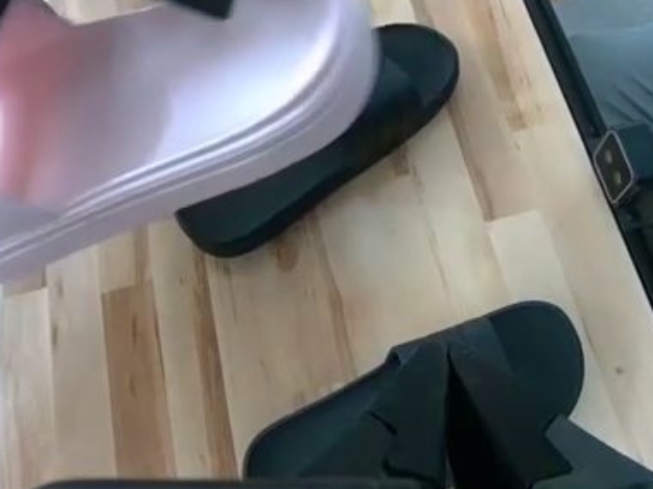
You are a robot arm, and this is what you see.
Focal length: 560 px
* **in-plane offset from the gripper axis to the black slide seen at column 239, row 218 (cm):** left: 13; down: 5
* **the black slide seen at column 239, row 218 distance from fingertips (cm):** 34
